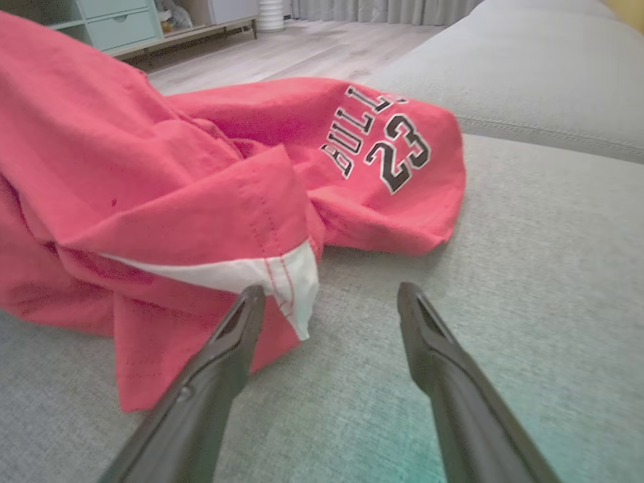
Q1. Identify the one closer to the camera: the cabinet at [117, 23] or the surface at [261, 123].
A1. The surface at [261, 123].

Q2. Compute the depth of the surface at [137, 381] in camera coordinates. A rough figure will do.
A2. About 12 centimetres.

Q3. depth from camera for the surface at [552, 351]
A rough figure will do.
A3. About 13 centimetres.

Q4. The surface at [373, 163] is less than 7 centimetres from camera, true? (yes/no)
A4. No.

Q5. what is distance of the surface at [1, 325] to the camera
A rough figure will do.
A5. About 16 centimetres.

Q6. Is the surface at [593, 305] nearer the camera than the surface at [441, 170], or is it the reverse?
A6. The surface at [593, 305].

